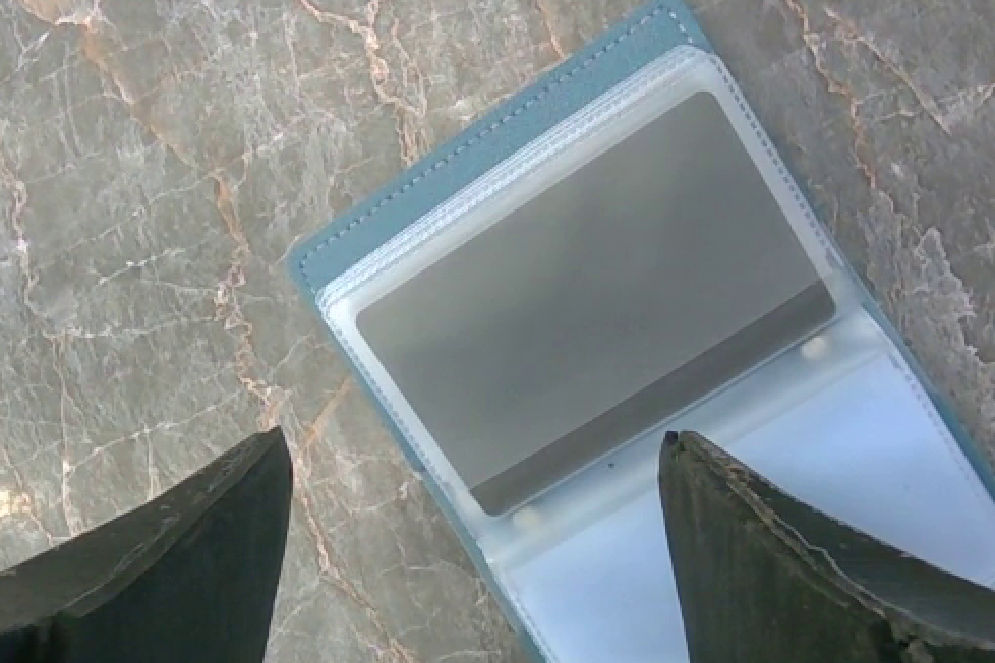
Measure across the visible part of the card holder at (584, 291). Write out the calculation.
True span ≈ 9.9 cm
Opposite edges: (471, 553), (865, 297)
Span in the image = √((865 − 471)² + (553 − 297)²) = 470 px
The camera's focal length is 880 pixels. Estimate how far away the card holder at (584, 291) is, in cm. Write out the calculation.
Depth = focal length × true span ÷ span in the image = 880 × 9.9 ÷ 470 = 18.5 cm
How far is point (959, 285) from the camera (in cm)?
18.3
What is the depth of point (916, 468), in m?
0.177
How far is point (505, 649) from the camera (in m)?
0.204
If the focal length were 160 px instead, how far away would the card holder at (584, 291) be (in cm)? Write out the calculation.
Depth = focal length × true span ÷ span in the image = 160 × 9.9 ÷ 470 = 3.4 cm
